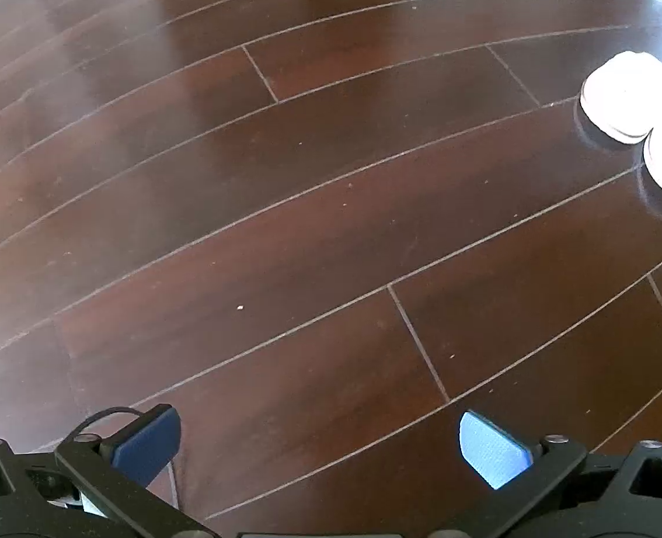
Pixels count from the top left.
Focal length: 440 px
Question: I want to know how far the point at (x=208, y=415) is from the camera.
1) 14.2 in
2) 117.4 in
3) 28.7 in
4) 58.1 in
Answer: 1

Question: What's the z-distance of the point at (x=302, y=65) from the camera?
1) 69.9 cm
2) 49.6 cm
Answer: 2

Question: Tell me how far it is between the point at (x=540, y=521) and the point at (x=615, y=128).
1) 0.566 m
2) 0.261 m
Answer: 1

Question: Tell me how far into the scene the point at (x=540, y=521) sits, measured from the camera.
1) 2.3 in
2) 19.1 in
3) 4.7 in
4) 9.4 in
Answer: 1

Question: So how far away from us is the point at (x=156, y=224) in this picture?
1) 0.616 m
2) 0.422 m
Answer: 2

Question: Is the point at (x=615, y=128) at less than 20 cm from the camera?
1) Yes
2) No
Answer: 2

